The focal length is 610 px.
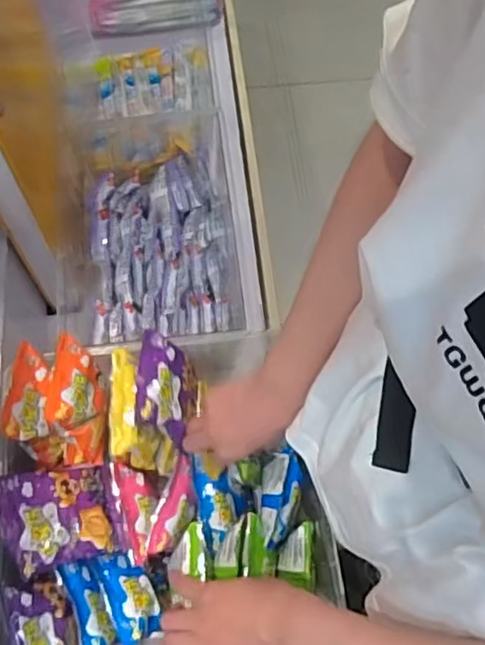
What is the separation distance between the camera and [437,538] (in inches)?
14.31

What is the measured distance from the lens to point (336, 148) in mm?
1938

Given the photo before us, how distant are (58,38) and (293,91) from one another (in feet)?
3.77

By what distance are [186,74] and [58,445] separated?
1.915ft

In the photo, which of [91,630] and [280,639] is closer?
[280,639]

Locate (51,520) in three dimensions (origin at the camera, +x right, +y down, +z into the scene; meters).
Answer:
(-0.172, 0.179, 0.545)

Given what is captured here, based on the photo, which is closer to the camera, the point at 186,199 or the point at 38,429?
the point at 38,429

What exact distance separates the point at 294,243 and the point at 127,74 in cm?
110.6

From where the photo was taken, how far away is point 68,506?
1.825 ft

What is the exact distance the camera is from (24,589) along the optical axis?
524 mm

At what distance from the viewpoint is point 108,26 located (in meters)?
1.00

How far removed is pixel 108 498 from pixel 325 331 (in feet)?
0.92

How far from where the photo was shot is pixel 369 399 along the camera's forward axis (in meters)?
0.41

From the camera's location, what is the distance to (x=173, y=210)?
77.7 cm

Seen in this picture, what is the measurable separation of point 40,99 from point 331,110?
4.049 ft

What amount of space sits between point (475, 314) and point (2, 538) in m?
0.47

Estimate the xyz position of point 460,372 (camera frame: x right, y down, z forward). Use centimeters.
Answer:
(9.5, 2.1, 26.5)

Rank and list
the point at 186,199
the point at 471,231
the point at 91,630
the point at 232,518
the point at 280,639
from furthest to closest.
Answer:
the point at 186,199 → the point at 232,518 → the point at 91,630 → the point at 280,639 → the point at 471,231

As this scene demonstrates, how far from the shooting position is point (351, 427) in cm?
43.2

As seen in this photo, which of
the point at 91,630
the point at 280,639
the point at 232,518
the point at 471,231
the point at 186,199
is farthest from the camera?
the point at 186,199

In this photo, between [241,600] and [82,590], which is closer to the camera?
[241,600]

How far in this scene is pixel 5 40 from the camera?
0.95m

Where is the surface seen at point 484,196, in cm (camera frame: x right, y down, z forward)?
(9.0, -4.7, 22.8)
